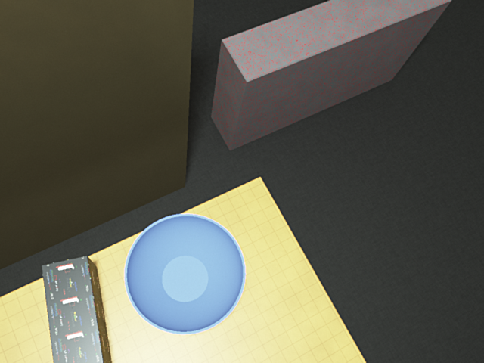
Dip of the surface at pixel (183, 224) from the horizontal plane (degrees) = 58
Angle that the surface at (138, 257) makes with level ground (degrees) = 58
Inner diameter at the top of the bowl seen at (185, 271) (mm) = 184
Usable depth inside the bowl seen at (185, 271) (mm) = 67
